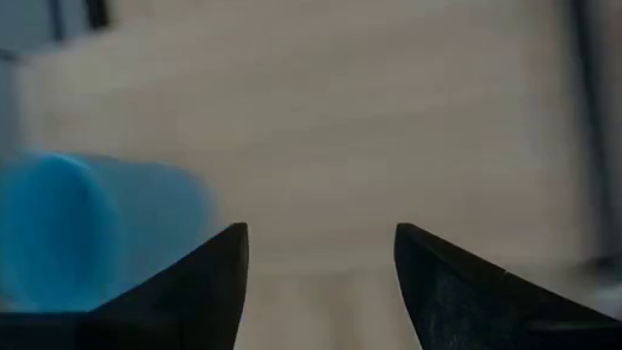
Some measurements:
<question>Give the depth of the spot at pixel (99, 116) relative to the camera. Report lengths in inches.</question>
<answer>12.2 inches.</answer>
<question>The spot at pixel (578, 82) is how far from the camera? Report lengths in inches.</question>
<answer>8.4 inches.</answer>
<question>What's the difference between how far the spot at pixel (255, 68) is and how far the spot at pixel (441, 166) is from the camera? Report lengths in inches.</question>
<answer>1.4 inches.</answer>
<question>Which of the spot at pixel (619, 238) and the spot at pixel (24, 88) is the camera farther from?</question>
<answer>The spot at pixel (24, 88).</answer>
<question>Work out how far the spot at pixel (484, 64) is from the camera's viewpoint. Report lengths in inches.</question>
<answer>9.0 inches.</answer>
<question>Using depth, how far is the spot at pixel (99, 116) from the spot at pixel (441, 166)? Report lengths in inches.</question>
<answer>10.5 inches.</answer>
